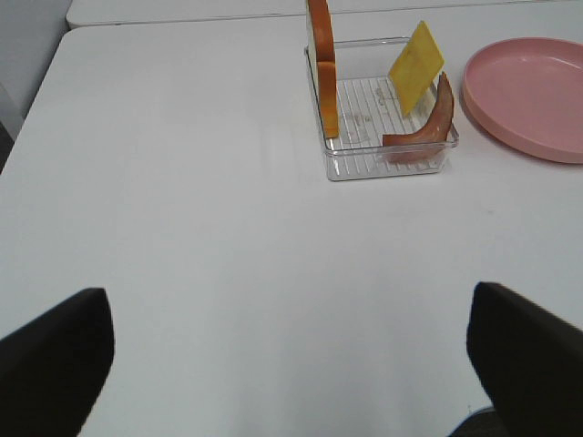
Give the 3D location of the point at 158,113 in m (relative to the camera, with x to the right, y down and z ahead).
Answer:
(-0.159, -0.104, 0.550)

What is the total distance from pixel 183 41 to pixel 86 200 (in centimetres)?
30.0

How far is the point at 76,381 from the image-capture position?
0.333 ft

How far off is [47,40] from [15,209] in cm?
30.7

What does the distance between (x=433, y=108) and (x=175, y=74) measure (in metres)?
0.333

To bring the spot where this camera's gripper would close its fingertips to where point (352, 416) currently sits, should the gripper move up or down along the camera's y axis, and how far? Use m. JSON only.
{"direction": "down", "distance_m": 0.126}

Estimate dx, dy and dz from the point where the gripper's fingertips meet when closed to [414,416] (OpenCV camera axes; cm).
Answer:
(9.0, 12.6, 20.7)

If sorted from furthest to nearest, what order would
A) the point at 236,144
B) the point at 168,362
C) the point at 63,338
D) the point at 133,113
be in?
the point at 133,113 > the point at 236,144 > the point at 168,362 > the point at 63,338

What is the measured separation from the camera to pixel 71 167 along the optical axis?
49.4cm

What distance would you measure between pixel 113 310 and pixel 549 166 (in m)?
0.458

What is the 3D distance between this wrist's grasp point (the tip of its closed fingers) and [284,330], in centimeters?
26.2

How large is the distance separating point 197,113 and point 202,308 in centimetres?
26.1

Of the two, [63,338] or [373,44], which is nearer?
[63,338]

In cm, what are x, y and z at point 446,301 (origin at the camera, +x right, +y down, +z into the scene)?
(13.4, 8.8, 38.6)

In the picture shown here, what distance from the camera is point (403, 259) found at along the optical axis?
0.413 metres

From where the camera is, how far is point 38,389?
0.088m

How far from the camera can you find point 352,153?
1.438 feet

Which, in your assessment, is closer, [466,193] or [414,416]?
[414,416]

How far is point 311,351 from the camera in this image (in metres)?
0.360

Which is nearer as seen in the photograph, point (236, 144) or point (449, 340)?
point (449, 340)

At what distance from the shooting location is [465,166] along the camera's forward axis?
1.599 ft

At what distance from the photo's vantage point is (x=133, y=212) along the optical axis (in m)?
0.453

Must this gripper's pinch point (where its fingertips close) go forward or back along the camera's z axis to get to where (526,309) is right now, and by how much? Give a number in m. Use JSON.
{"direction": "back", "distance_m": 0.020}

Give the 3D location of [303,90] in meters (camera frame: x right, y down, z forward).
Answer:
(0.018, -0.138, 0.576)

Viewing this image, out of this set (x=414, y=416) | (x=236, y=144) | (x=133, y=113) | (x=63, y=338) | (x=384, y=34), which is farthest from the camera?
(x=384, y=34)

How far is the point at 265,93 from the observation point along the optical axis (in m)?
0.573

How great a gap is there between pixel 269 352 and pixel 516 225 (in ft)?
0.872
